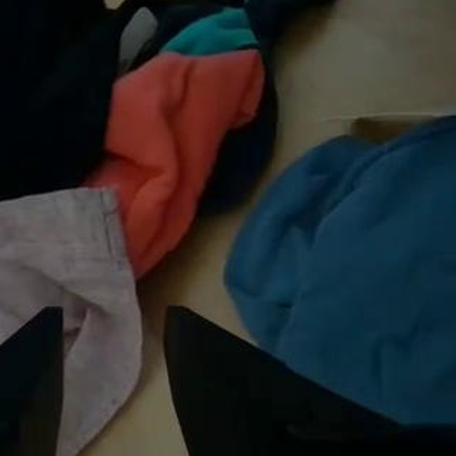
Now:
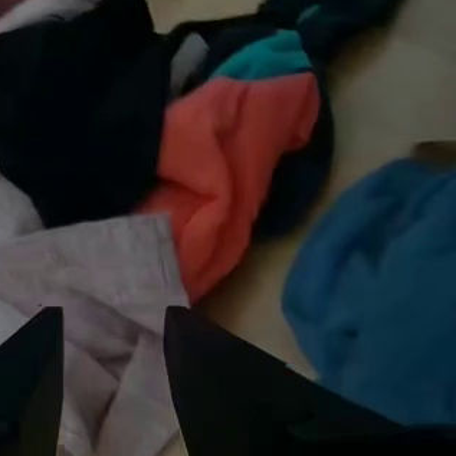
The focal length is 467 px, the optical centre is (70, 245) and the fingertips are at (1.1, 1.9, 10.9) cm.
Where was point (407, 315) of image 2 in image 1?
[338, 285]
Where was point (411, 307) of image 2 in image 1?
[341, 277]
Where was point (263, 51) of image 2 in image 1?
[211, 27]
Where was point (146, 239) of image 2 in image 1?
[92, 213]
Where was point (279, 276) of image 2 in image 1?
[222, 251]
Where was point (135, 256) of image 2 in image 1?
[82, 231]
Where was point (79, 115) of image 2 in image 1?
[27, 88]
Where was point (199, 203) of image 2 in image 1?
[145, 177]
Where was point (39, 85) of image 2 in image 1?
out of view
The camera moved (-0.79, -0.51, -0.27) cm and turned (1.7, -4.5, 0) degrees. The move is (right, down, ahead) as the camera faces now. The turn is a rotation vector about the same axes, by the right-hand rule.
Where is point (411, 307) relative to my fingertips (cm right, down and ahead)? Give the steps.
In image 1: (341, 277)
Lens distortion: small
With the camera's turn undone = (341, 277) rotated by (-1.7, 4.5, 0) degrees = (393, 293)
Parallax in x = 393 − 411 = -18 px
Pixels from centre = 393 − 70 = 323 px
Depth = (focal length × move right − pixels from centre × move ahead) / parallax = (467 × (-0.79) − 323 × (-0.27)) / (-18) = (-368.93 − (-87.21)) / (-18) = -281.72 / (-18) = 15.7 cm
Right of the camera = (x − centre x) × depth / focal length = (411 − 70) × 15.7 / 467 = 11.5 cm
Down from the camera = (y − centre y) × depth / focal length = (307 − 245) × 15.7 / 467 = 2.1 cm
From the fingertips = (right, down, depth) − fingertips = (11.5, 2.1, 15.7) − (1.1, 1.9, 10.9) = (10.4, 0.2, 4.8) cm
Would the fingertips close on that exact spot? no
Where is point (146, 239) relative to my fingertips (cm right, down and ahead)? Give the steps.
In image 1: (92, 213)
Lens distortion: small
With the camera's turn undone = (92, 213) rotated by (-1.7, 4.5, 0) degrees = (129, 227)
Parallax in x = 129 − 146 = -17 px
Pixels from centre = 129 − 70 = 59 px
Depth = (focal length × move right − pixels from centre × move ahead) / parallax = (467 × (-0.79) − 59 × (-0.27)) / (-17) = (-368.93 − (-15.93)) / (-17) = -353 / (-17) = 20.8 cm
Right of the camera = (x − centre x) × depth / focal length = (146 − 70) × 20.8 / 467 = 3.4 cm
Down from the camera = (y − centre y) × depth / focal length = (239 − 245) × 20.8 / 467 = -0.3 cm
From the fingertips = (right, down, depth) − fingertips = (3.4, -0.3, 20.8) − (1.1, 1.9, 10.9) = (2.3, -2.2, 9.9) cm
Would the fingertips close on that exact spot? no
